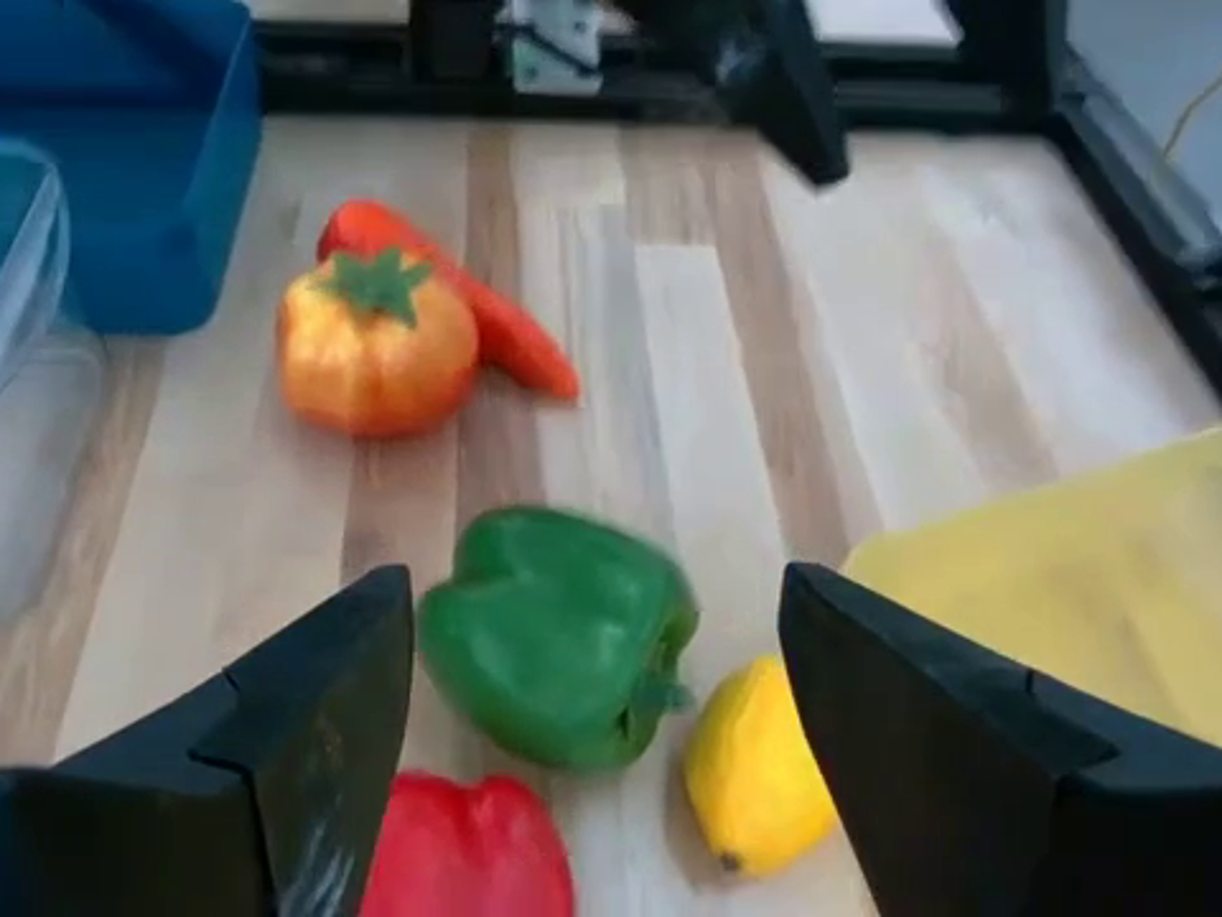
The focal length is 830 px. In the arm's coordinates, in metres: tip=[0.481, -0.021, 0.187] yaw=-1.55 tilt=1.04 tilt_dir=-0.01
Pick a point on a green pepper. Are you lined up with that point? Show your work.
Green pepper: at (558, 615)
Spot straight below the gripper: (542, 850)
Gap right in the picture ~ 0.004 m
Gap up in the picture ~ 0.061 m
Picture right, in the arm's axes = (cos(yaw), sin(yaw)) = (cos(-1.55), sin(-1.55)) = (0.021, -1.000)
Picture up, in the arm's axes = (-sin(yaw), cos(yaw)) = (1.000, 0.021)
Move = gap right * picture right + gap up * picture up = 0.004 * (0.021, -1.000) + 0.061 * (1.000, 0.021) = (0.061, -0.003) m
New position = tip + move = (0.481, -0.021) + (0.061, -0.003) = (0.542, -0.024) m
Length of the move = sqrt(0.061**2 + (-0.003)**2) = 0.061 m
Lined up (within 0.02 m)? 0.061 >= 0.02, so no
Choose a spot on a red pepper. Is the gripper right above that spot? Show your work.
Red pepper: at (469, 844)
Spot straight below the gripper: (542, 850)
Gap right in the picture ~ -0.018 m
Gap up in the picture ~ 0.000 m
Picture right, in the arm's axes = (cos(yaw), sin(yaw)) = (cos(-1.55), sin(-1.55)) = (0.021, -1.000)
Picture up, in the arm's axes = (-sin(yaw), cos(yaw)) = (1.000, 0.021)
Move = gap right * picture right + gap up * picture up = -0.018 * (0.021, -1.000) + 0.000 * (1.000, 0.021) = (0.000, 0.018) m
New position = tip + move = (0.481, -0.021) + (0.000, 0.018) = (0.481, -0.003) m
Length of the move = sqrt(0.000**2 + 0.018**2) = 0.018 m
Lined up (within 0.02 m)? 0.018 < 0.02, so yes
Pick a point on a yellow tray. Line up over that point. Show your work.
Yellow tray: at (1136, 576)
Spot straight below the gripper: (542, 850)
Gap right in the picture ~ 0.245 m
Gap up in the picture ~ 0.118 m
Picture right, in the arm's axes = (cos(yaw), sin(yaw)) = (cos(-1.55), sin(-1.55)) = (0.021, -1.000)
Picture up, in the arm's axes = (-sin(yaw), cos(yaw)) = (1.000, 0.021)
Move = gap right * picture right + gap up * picture up = 0.245 * (0.021, -1.000) + 0.118 * (1.000, 0.021) = (0.123, -0.243) m
New position = tip + move = (0.481, -0.021) + (0.123, -0.243) = (0.604, -0.264) m
Length of the move = sqrt(0.123**2 + (-0.243)**2) = 0.272 m
Lined up to begin with (within 0.02 m)? 0.272 >= 0.02, so no
